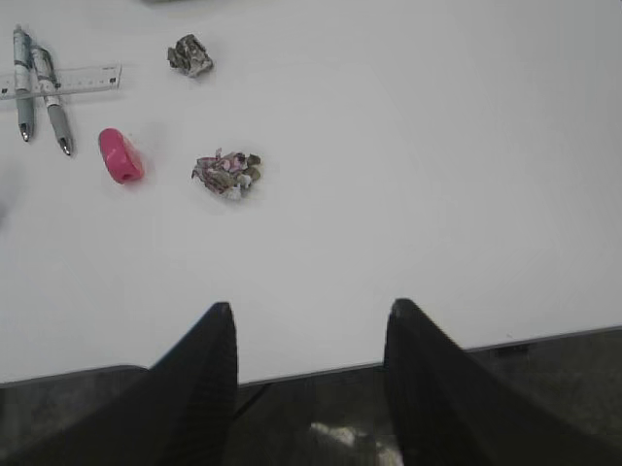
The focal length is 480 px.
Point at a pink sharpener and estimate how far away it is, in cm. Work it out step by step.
Pixel: (121, 156)
Edges: (106, 128), (133, 181)
Apparent size = sqrt((133 - 106)^2 + (181 - 128)^2) = 59 px
True size ≈ 4.4 cm
Depth = focal length * true size / apparent size = 480 * 4.4 / 59 = 35.8 cm
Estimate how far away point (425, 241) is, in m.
0.343
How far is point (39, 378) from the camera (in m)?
0.331
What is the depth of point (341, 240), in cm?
35.0
